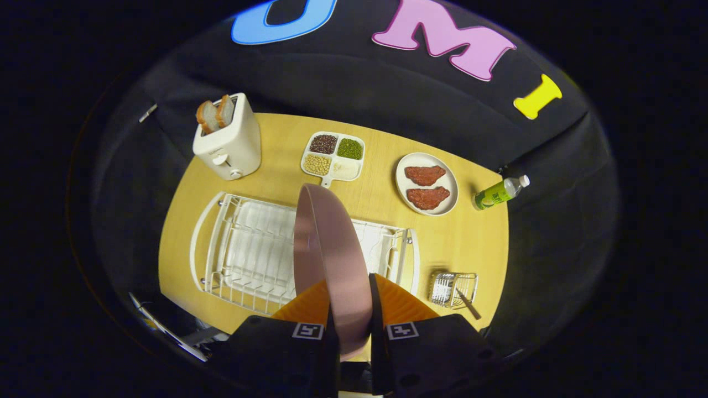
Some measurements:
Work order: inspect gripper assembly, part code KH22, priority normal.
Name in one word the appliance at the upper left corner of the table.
toaster
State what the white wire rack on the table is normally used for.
drying dishes
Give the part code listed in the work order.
KH22
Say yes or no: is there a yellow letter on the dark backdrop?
Yes, there is a yellow letter on the dark backdrop.
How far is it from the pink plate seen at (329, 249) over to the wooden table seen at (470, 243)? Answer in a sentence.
As the crow flies, the pink plate seen at (329, 249) to the wooden table seen at (470, 243) is 50.7 centimetres.
